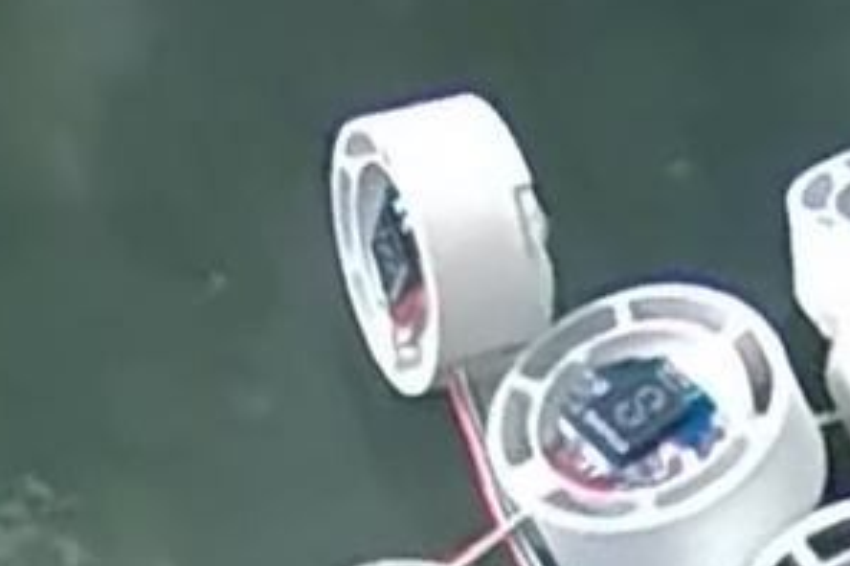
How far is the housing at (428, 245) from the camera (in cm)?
39.9
